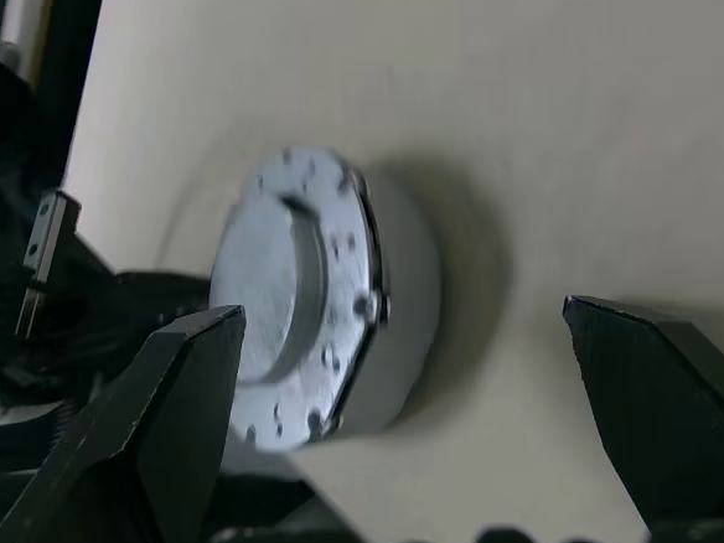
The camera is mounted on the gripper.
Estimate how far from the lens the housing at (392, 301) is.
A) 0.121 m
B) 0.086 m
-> A
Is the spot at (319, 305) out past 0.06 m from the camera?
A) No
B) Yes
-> B
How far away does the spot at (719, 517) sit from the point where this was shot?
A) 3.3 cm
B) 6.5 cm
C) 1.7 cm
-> B
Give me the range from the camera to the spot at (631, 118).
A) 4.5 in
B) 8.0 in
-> A
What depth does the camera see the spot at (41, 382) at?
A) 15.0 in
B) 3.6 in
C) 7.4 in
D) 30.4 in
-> C
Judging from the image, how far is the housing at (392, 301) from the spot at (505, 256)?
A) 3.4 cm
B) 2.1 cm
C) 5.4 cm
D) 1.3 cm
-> A
